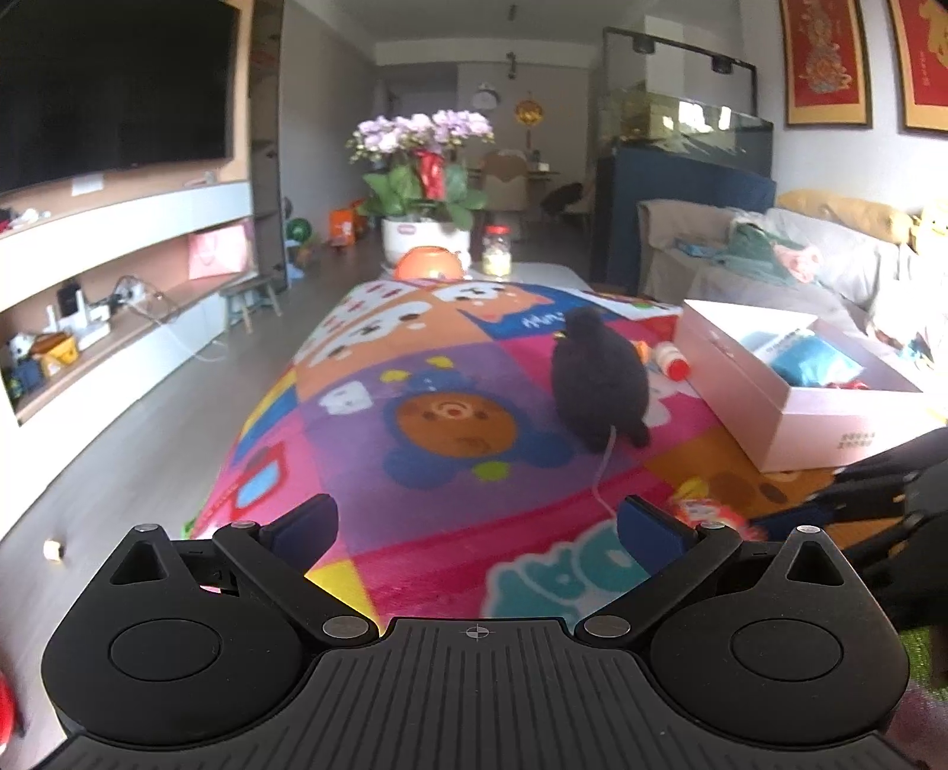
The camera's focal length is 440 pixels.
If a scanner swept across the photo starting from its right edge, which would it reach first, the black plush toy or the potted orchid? The black plush toy.
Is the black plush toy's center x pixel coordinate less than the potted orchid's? No.
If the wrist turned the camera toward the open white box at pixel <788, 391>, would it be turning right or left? Right.
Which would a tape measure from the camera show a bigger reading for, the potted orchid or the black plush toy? The potted orchid.
